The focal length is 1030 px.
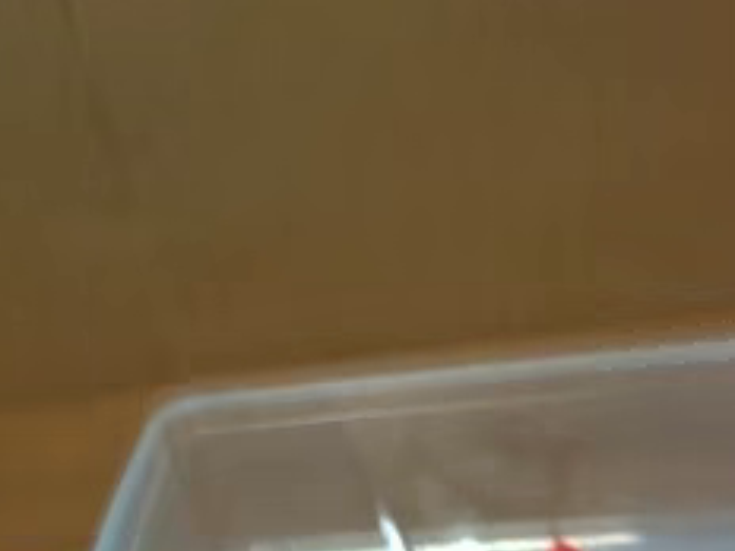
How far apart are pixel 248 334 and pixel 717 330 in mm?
288

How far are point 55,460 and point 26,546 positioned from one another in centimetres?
8.4

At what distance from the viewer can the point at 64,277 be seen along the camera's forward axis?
2.181 feet

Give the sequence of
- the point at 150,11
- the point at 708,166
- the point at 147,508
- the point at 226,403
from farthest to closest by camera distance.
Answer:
the point at 708,166, the point at 150,11, the point at 226,403, the point at 147,508

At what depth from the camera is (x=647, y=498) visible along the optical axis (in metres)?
0.484

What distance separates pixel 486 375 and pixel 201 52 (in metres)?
0.272

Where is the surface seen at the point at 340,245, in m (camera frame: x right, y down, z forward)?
(-0.019, -0.018, 0.661)

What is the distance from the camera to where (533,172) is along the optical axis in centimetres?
64.5

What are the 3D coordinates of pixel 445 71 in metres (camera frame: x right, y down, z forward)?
(0.041, -0.116, 0.616)

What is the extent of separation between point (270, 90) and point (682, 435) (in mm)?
301

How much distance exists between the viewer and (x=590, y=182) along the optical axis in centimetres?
65.0

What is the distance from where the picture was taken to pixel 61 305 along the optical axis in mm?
674

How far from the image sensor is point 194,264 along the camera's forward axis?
665mm

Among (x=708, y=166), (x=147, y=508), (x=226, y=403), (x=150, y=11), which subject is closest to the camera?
(x=147, y=508)

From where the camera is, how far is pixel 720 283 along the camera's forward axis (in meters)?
0.684

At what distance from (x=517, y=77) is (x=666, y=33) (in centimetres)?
8.1

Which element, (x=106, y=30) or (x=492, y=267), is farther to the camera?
(x=492, y=267)

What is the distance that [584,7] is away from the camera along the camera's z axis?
0.604m

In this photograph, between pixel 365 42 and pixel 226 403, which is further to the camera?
pixel 365 42

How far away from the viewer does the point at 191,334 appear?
686 mm

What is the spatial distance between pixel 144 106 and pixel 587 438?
12.78 inches

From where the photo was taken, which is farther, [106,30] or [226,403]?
[106,30]

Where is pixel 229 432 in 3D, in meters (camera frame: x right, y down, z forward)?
(-0.063, 0.072, 0.463)
